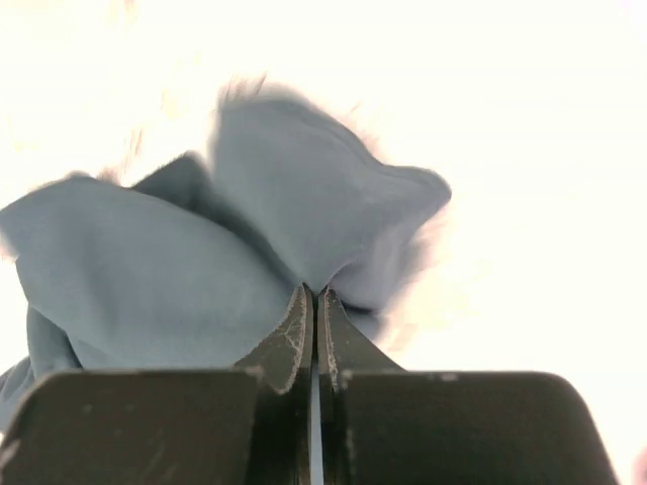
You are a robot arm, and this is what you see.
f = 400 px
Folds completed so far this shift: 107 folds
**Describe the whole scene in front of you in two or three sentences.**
My dark gripper fingers are closed together at the bottom of the view, with a crumpled grey-blue cloth at their tips. Behind it is a very bright, nearly white background with faint, blurry pinkish and brownish patches.

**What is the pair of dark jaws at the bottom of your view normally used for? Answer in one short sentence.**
They are normally used to grip and hold things.

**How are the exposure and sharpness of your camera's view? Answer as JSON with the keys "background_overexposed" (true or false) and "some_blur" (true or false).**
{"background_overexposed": true, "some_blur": true}

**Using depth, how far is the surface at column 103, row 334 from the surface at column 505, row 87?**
About 323 mm.

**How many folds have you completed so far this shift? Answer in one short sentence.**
I have completed 107 folds so far this shift.

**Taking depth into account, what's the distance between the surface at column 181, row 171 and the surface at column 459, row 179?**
About 207 mm.

